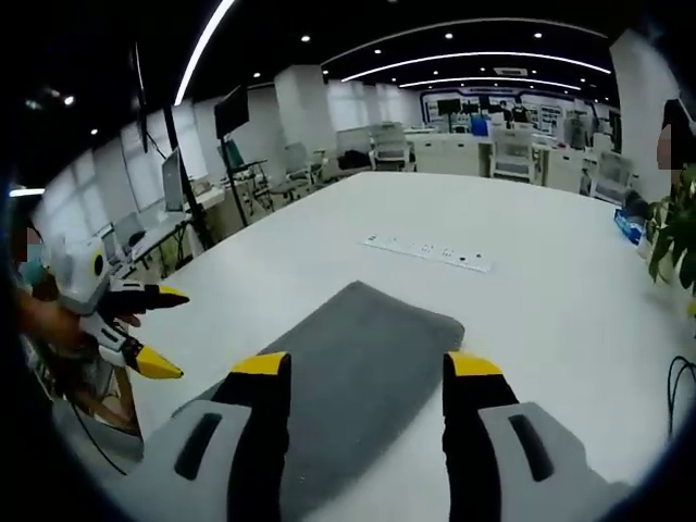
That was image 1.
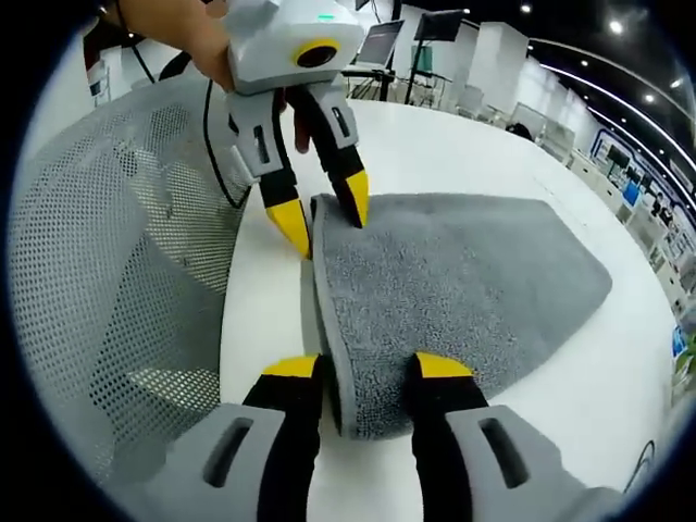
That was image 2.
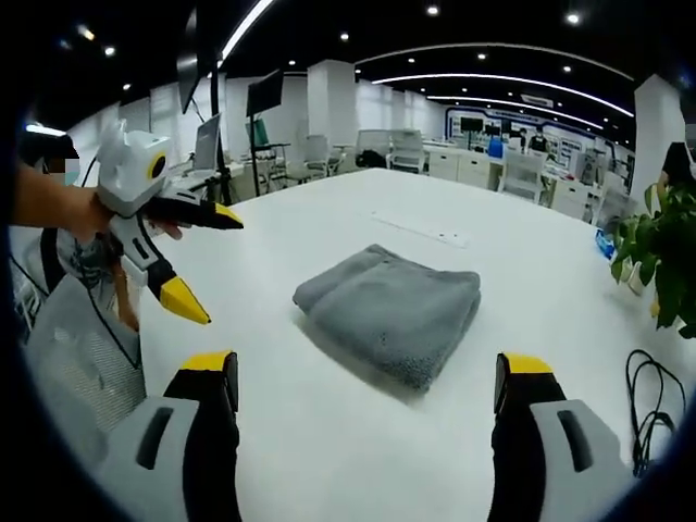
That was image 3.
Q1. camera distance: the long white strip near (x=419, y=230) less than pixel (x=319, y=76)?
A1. yes

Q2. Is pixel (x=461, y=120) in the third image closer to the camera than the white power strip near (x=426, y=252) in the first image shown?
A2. no

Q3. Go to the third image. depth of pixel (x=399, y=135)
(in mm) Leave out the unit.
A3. 2692

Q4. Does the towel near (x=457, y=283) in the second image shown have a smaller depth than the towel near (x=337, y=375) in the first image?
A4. yes

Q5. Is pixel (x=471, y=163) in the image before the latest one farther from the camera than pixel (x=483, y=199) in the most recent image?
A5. no

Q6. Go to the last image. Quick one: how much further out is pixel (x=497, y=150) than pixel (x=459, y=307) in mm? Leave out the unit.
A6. 2342

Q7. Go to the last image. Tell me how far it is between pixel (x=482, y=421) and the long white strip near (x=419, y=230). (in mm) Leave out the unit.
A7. 415

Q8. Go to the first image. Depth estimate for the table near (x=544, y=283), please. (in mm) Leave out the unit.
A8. 280

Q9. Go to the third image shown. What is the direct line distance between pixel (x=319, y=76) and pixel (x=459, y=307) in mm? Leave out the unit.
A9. 4964

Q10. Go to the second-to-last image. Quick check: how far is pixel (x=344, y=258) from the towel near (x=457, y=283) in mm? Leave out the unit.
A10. 83

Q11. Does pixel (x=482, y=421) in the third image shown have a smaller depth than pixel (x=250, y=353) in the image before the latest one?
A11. no

